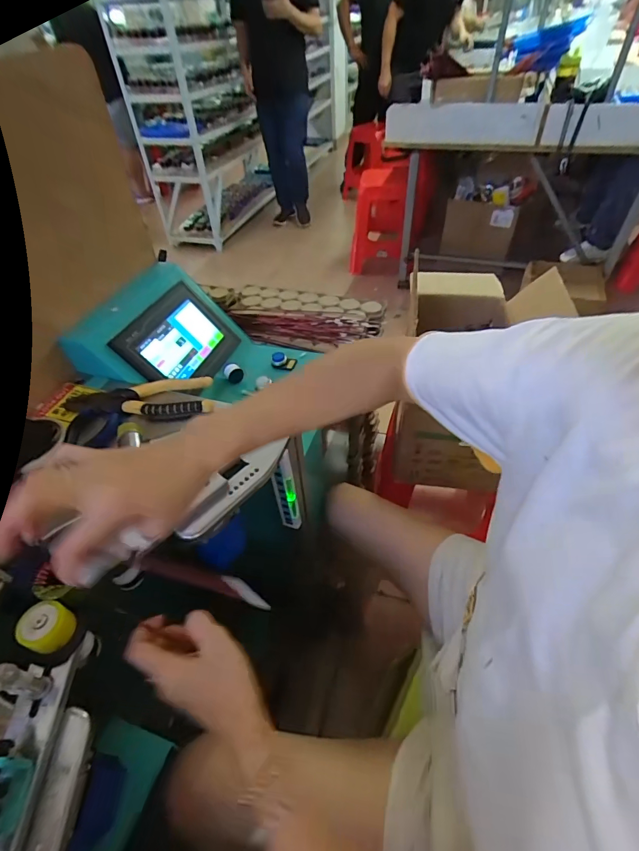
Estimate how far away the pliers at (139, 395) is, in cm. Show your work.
Opposite edges: (63, 406), (213, 383)
Actual size across the view ≈ 20.9 cm
Size in pixels = √((213 − 63)² + (406 − 383)²) = 152 px
Focal length ≈ 410 px
Distance = focal length × actual size ÷ size in pixels = 410 × 20.9 ÷ 152 = 56.4 cm
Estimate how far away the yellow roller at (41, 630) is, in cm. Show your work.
Opposite edges: (15, 627), (76, 627)
Actual size across the view ≈ 5.1 cm
Size in pixels = 76 − 15 = 61 px
Distance = focal length × actual size ÷ size in pixels = 410 × 5.1 ÷ 61 = 34.3 cm
